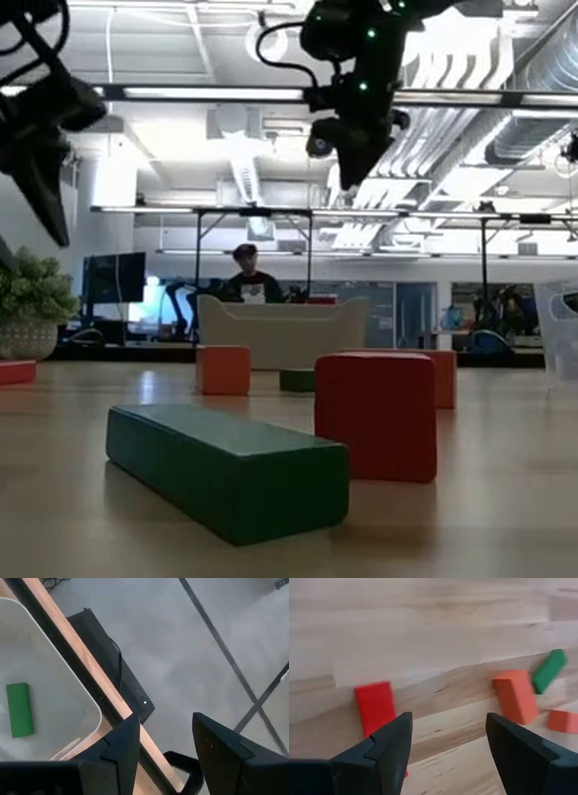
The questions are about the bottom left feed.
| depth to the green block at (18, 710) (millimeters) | 273 |
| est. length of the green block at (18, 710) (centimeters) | 7.5 |
